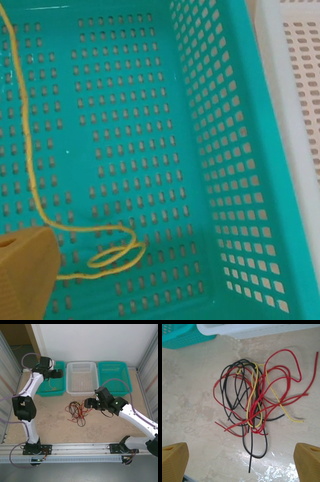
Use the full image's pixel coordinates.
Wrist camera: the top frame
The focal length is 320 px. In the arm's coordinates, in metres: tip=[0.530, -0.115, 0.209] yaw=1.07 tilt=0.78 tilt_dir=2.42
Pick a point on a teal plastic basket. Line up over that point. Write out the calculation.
Teal plastic basket: at (211, 89)
Where the gripper would land: (162, 224)
Offset right in the picture ≈ 0.028 m
Offset up in the picture ≈ 0.099 m
Picture right, in the arm's axes = (cos(yaw), sin(yaw)) = (cos(1.07), sin(1.07)) = (0.480, 0.877)
Picture up, in the arm's axes = (-sin(yaw), cos(yaw)) = (-0.877, 0.480)
Move = offset right · picture right + offset up · picture up = 0.028 · (0.480, 0.877) + 0.099 · (-0.877, 0.480) = (-0.073, 0.072) m
New position = tip + move = (0.530, -0.115) + (-0.073, 0.072) = (0.457, -0.043) m
Length of the move = √((-0.073)² + 0.072²) = 0.103 m
Lined up already (within 0.02 m)? 0.103 ≥ 0.02, so no
